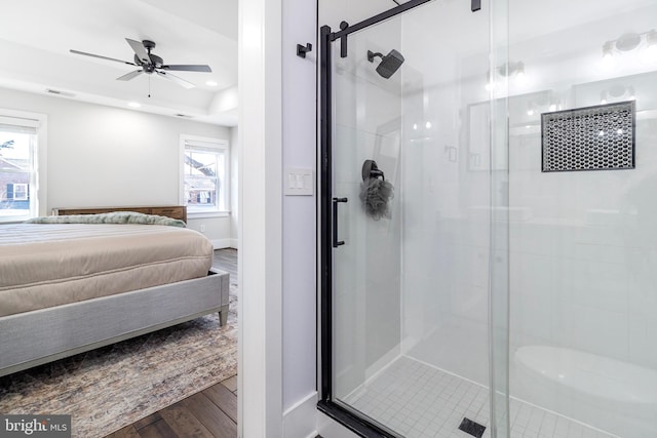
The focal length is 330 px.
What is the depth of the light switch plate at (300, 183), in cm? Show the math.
Endpoints: (283, 181), (314, 181)
True size ≈ 14.0 cm
Apparent size = 314 - 283 = 31 px
Depth = focal length × true size / apparent size = 330 × 14.0 / 31 = 149.0 cm
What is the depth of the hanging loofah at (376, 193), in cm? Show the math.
Endpoints: (376, 162), (371, 218)
True size ≈ 31.3 cm
Apparent size = √((376 - 371)² + (218 - 162)²) = 56 px
Depth = focal length × true size / apparent size = 330 × 31.3 / 56 = 184.4 cm
